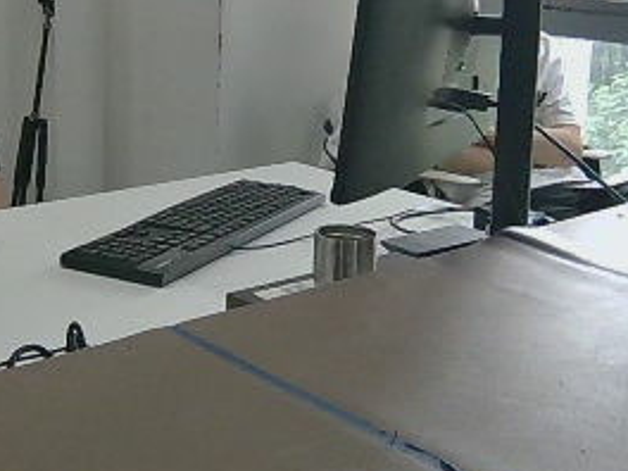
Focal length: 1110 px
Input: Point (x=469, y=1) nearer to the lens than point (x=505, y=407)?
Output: no
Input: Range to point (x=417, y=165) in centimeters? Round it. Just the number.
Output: 120
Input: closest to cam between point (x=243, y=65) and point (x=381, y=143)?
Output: point (x=381, y=143)
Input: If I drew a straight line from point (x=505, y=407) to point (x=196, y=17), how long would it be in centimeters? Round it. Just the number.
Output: 179
